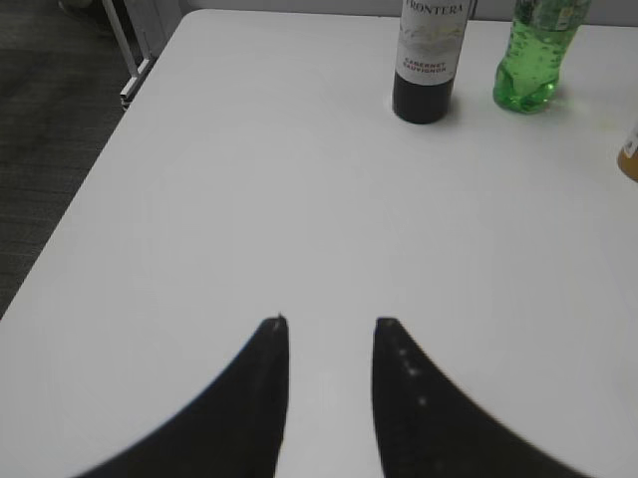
[request] Relative to the hand, does the green bottle at pixel [545, 25] fall on the left or right?
[reply] Easy: right.
[request] Relative to the hand, does the wine bottle at pixel [433, 27] fall on the left or right?
[reply] Easy: right.
[request] From the fingertips, how far forward (along the gripper axis) is the green bottle at pixel [545, 25]?
[reply] 0.391 m or so.
[request] how far forward along the gripper's axis is the wine bottle at pixel [433, 27] relative to the finger tips
[reply] 0.358 m ahead.
